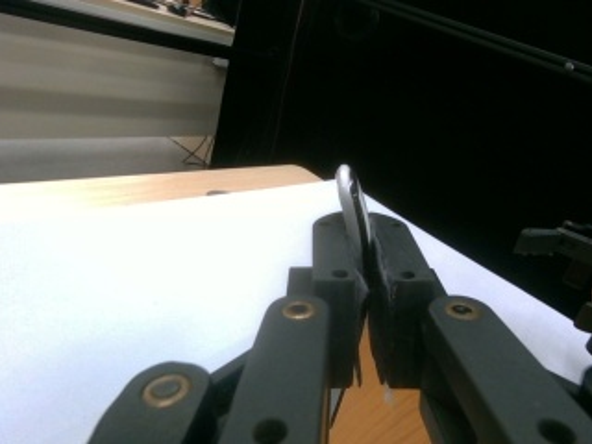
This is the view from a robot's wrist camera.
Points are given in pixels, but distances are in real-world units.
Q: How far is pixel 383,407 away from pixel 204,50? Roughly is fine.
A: 114 centimetres
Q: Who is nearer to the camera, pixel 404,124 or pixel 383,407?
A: pixel 383,407
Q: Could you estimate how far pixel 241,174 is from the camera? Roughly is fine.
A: 64 centimetres
